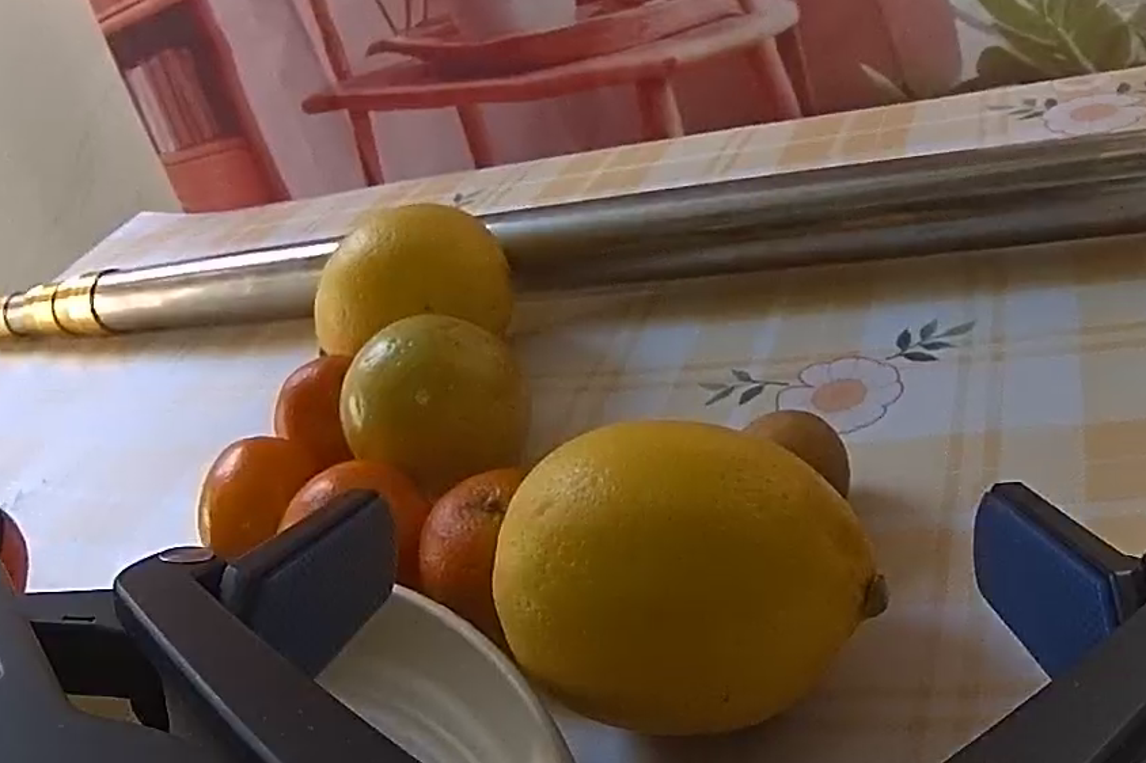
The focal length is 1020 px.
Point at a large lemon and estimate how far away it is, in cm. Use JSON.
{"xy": [682, 576], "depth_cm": 14.7}
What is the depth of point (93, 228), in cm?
121.4
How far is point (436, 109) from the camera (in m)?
0.850
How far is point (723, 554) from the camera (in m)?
0.148
